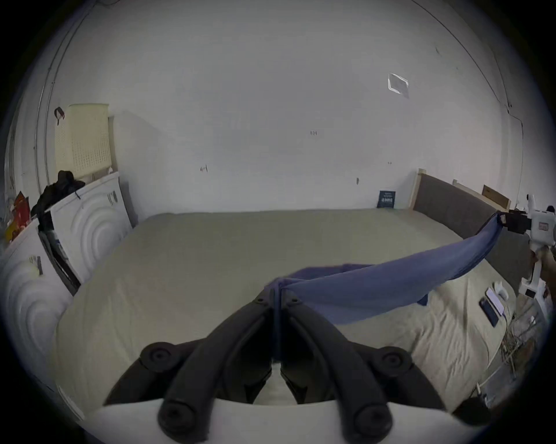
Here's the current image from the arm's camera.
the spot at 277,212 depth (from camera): 37.9 in
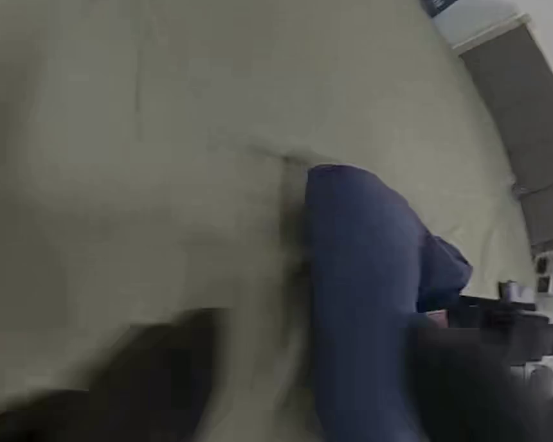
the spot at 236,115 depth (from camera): 7.4 in
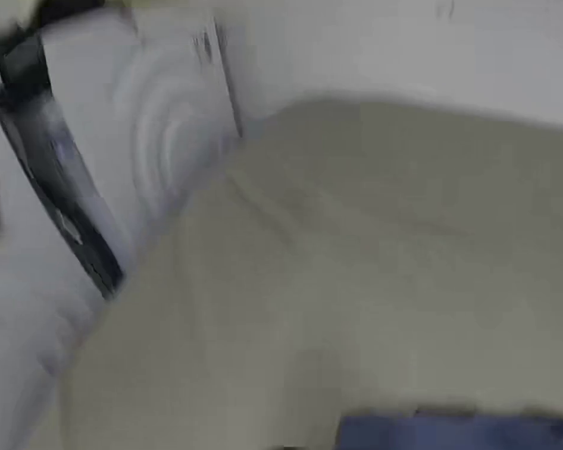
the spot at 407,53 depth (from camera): 33.1 in
